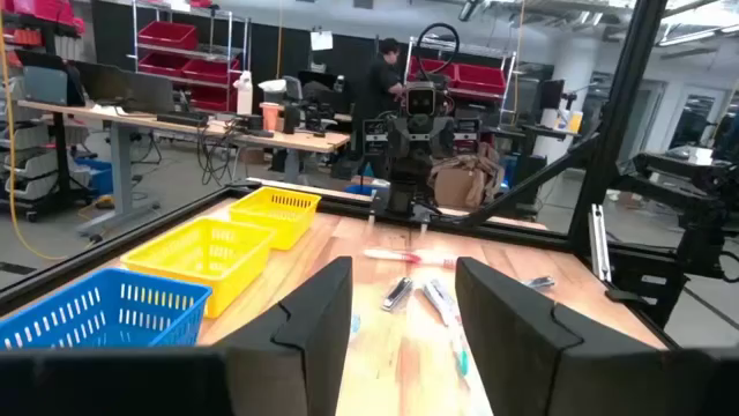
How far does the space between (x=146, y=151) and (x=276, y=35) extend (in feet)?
6.122

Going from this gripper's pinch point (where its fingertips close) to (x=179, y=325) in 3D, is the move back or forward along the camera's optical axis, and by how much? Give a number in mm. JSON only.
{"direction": "forward", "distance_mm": 193}

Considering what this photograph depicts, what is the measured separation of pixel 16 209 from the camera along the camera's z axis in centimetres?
241.6

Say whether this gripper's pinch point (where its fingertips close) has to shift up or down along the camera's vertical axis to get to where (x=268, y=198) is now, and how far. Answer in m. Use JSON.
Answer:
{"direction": "up", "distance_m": 0.044}

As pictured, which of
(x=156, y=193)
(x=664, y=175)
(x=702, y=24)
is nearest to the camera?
(x=664, y=175)

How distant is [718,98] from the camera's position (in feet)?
12.427

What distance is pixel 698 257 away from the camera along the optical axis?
0.719m

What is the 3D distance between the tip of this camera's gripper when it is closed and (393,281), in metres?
0.434

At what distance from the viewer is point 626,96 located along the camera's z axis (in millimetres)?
661

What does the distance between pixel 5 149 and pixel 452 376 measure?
305.8 centimetres

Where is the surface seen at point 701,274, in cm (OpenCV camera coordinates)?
(64.8, 12.4, 72.8)

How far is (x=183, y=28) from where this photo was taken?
334.0 centimetres

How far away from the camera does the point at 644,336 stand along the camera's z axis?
1.578 feet

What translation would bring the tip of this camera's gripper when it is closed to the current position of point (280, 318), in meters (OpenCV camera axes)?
(-0.027, 0.001, -0.040)

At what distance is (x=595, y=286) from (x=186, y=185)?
11.470 ft

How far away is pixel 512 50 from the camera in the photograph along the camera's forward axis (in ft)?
12.779

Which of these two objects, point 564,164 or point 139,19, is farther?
point 139,19

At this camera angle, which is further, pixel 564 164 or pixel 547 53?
pixel 547 53

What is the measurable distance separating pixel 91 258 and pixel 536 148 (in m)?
4.093

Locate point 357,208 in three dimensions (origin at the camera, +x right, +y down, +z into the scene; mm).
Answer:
(-32, -6, 792)

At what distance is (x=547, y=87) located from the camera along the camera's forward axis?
368.1 centimetres

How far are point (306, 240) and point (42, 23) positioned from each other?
2.740 meters

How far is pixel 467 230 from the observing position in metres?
0.760

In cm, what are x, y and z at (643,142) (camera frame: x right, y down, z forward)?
(293.0, -74.3, 400.1)

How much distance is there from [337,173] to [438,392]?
2.114 metres

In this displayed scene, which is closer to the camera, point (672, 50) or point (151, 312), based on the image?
point (151, 312)

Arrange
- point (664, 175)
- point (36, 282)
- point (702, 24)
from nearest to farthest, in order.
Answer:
point (36, 282) < point (664, 175) < point (702, 24)
